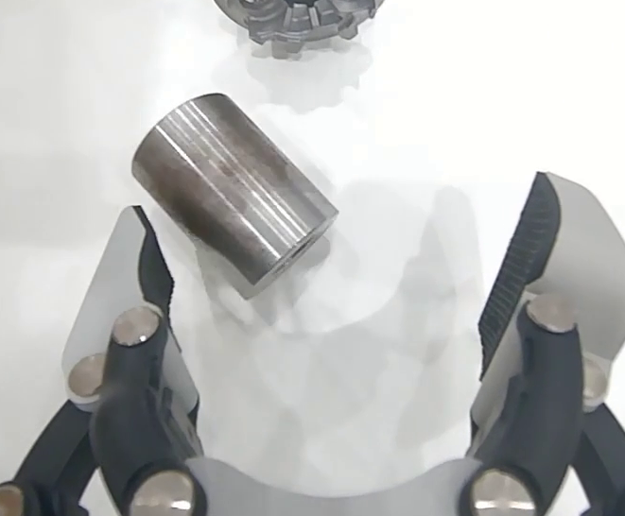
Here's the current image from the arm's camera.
If I drew a straight line from the plain steel cylinder at [233, 222] to the surface at [529, 284], how long would it be, in centimetres? -> 7.6 cm
If I drew a straight line from the surface at [438, 350] to the surface at [326, 69], how long would it be, in centimetres? -> 10.7 cm
If I drew a straight line from the surface at [613, 152] to the surface at [62, 204], how long would it be, in centimetres? -> 20.0 cm
If I drew a straight line from the surface at [416, 143] to the surface at [443, 452], how long would it be, in centimetres? -> 10.3 cm
What depth does the camera see the plain steel cylinder at [233, 222] at, in centimetres? -> 12.7 cm
Let me know the depth of the surface at [416, 143]. [centimetres] -> 16.0 cm
